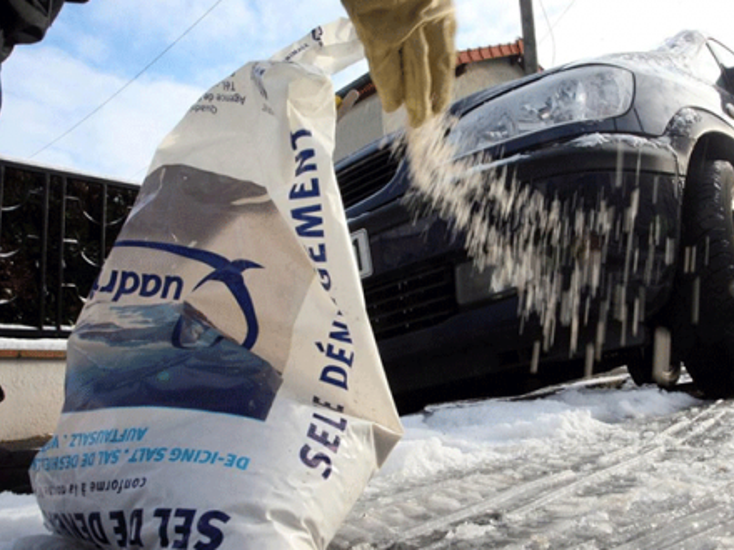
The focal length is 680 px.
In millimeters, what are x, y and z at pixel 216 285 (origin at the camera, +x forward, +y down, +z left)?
(839, 13, 187)

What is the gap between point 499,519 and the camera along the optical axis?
3.09 feet

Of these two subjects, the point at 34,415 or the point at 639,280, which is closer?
the point at 639,280

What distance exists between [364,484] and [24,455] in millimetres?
842

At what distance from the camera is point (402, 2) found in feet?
3.45

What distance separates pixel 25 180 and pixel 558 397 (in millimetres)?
2528

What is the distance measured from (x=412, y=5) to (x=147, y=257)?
561mm

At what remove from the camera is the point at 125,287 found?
34.6 inches

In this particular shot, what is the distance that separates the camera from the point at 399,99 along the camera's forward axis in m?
1.17

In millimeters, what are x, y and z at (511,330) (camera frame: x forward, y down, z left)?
(1719, 141, -365)

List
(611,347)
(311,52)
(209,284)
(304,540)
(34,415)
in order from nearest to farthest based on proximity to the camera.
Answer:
(304,540)
(209,284)
(311,52)
(611,347)
(34,415)

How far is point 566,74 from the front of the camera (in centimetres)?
191

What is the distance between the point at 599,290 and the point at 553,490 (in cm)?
74

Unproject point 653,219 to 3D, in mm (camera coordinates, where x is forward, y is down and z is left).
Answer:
(1743, -143, -734)

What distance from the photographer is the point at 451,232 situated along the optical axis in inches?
69.6

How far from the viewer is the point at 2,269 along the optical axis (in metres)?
3.03

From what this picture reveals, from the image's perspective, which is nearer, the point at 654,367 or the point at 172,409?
the point at 172,409

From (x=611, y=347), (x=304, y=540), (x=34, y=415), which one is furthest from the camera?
(x=34, y=415)

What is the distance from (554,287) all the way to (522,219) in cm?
19

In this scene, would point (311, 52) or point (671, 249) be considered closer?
point (311, 52)

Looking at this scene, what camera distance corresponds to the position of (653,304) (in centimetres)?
175

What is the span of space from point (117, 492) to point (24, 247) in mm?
2755

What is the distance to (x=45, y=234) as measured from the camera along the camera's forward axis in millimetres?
3137
